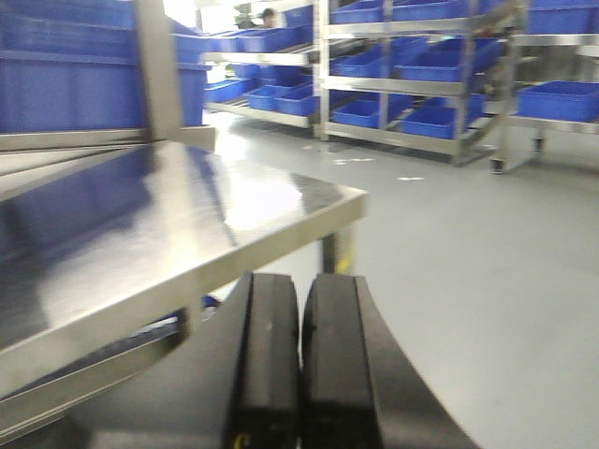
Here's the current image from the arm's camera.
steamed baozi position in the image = not in the image
true distance the spot at (518,231) to the shiny steel table at (216,225) (cm) = 214.8
